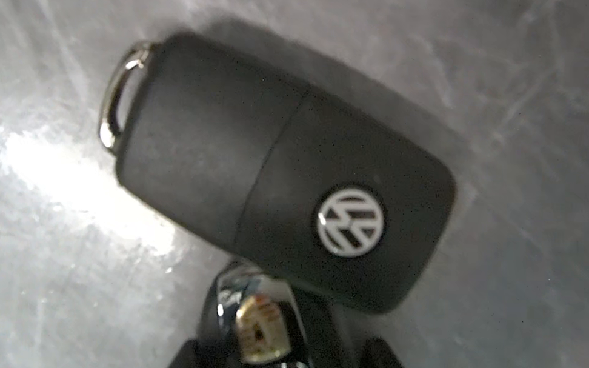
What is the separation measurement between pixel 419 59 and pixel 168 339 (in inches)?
3.13

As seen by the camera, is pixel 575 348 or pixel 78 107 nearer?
pixel 78 107

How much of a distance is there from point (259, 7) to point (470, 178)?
2.20 inches

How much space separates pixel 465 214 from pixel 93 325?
86 mm

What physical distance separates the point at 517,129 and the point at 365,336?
53mm

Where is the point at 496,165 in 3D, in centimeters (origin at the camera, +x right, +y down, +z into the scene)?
(4.3, -0.4, 9.0)

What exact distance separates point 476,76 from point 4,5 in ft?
0.317

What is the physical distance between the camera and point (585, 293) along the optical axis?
9.9 cm

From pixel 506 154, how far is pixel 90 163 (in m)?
0.088

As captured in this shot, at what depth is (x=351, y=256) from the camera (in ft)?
0.236

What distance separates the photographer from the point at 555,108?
8.8 cm

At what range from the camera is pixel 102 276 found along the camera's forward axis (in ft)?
0.298

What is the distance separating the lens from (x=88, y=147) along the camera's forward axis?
8.3cm

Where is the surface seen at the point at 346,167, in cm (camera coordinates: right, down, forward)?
(0.9, -0.3, 6.9)

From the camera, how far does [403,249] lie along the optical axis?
73mm

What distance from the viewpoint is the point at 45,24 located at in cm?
7.6

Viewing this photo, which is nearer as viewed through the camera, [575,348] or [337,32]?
[337,32]

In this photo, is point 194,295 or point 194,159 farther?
point 194,295

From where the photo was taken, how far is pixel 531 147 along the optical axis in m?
0.089

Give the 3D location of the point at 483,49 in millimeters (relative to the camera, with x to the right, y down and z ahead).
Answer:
(38, -26, 83)

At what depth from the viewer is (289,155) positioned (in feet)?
0.220
